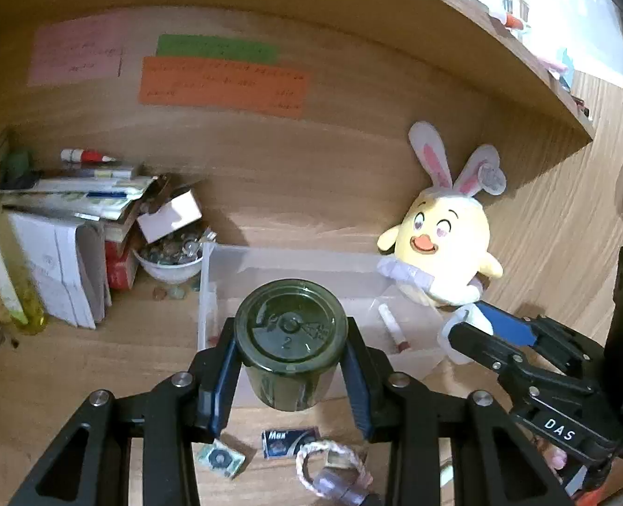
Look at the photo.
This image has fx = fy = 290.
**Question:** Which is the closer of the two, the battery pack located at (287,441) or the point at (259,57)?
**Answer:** battery pack located at (287,441)

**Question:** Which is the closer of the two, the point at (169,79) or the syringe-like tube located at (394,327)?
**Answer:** point at (169,79)

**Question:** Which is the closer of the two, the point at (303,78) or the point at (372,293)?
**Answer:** point at (303,78)

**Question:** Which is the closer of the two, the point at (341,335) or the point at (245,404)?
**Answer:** point at (341,335)

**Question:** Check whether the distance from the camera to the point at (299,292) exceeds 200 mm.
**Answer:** no

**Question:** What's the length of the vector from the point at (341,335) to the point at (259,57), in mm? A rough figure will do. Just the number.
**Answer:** 329

